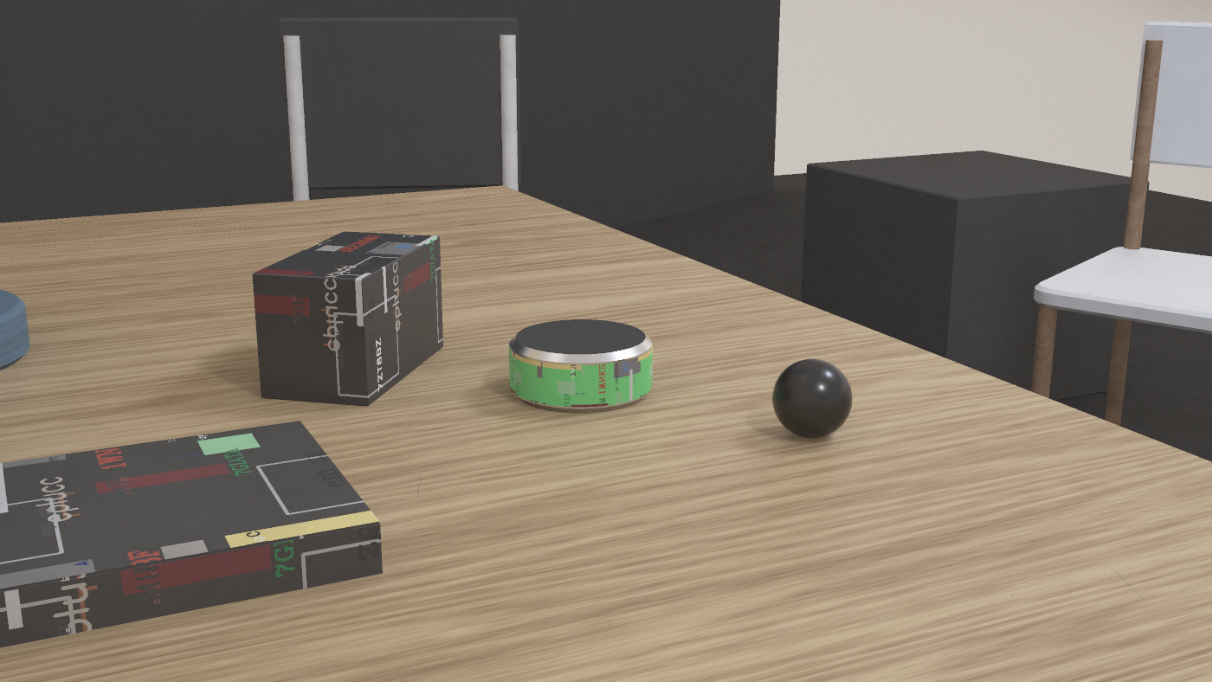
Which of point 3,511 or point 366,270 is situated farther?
point 366,270

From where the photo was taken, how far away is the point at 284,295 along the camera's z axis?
76.9cm

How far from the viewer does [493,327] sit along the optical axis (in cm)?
94.4

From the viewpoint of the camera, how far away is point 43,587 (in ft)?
1.657

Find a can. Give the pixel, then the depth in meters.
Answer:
[580,365], 0.754 meters

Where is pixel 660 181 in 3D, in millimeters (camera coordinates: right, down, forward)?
(210, -609, 5114)

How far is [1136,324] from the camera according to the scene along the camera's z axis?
3.645 metres

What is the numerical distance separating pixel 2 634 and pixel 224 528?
0.300 feet

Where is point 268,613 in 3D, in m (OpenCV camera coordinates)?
(-0.133, 0.108, 0.531)

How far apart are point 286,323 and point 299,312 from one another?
11mm

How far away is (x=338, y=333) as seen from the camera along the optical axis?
0.768 m

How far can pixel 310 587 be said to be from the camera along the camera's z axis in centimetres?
55.2

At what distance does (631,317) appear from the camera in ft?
3.190

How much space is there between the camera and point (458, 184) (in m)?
2.462

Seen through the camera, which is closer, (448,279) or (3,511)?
(3,511)

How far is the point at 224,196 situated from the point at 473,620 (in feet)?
10.681

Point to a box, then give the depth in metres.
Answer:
[348, 317], 0.763 metres

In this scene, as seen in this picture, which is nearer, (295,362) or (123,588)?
(123,588)
